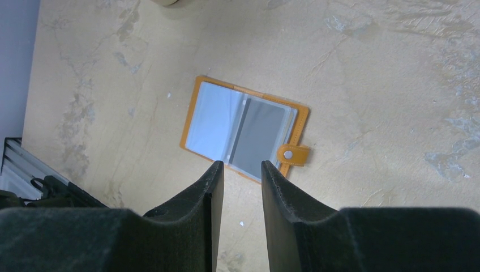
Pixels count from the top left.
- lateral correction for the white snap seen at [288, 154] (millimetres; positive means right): +48
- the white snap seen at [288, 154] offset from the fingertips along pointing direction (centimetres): 6.6
